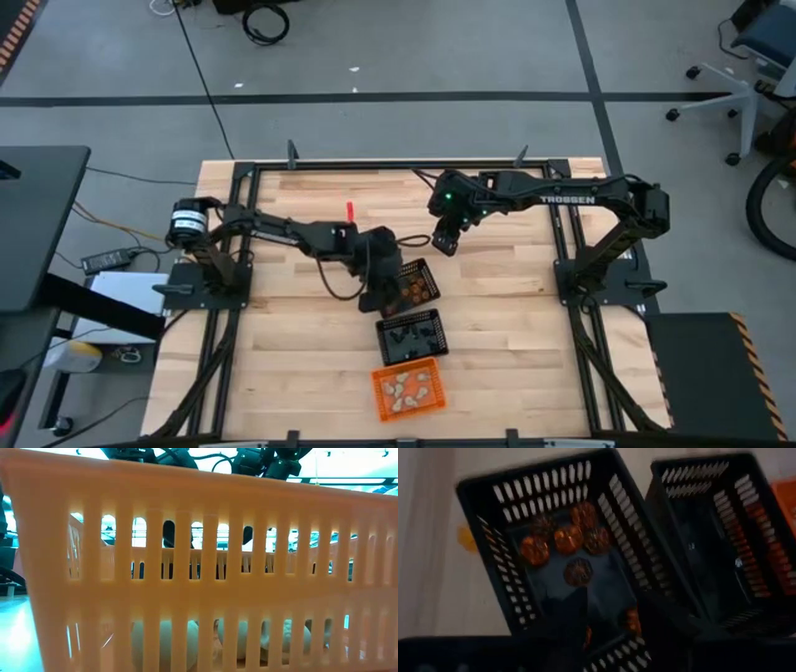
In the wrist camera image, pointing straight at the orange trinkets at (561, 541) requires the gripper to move up.
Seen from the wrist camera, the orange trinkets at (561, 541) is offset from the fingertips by 42 millimetres to the left.
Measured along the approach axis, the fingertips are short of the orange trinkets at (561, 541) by 73 millimetres.
